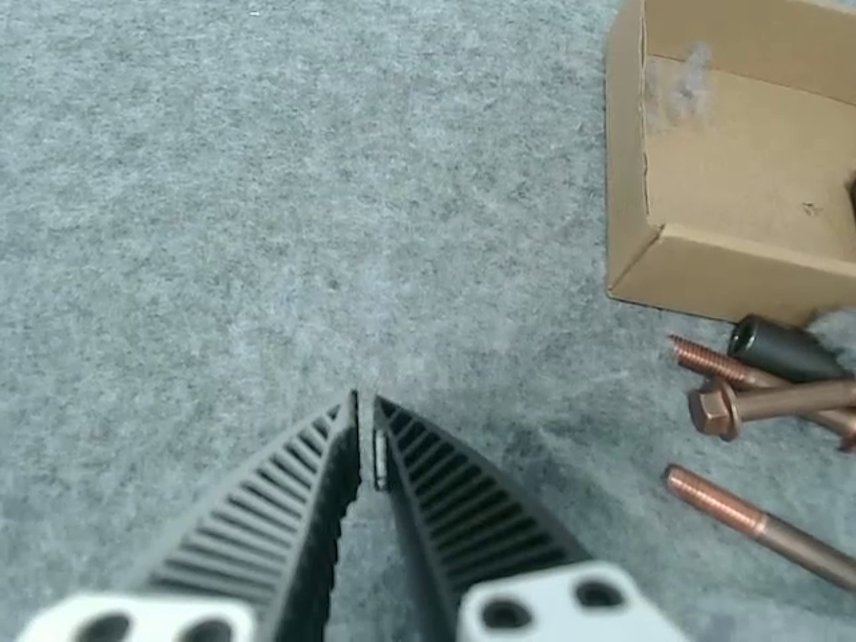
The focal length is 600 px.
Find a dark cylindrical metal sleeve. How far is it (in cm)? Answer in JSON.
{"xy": [789, 353], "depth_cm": 20.0}
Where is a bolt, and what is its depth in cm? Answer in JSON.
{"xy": [771, 531], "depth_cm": 17.4}
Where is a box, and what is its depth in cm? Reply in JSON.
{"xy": [732, 224], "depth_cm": 24.8}
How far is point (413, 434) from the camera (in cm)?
12.0
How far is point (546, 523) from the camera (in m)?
0.09
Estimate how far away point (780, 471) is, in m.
0.19
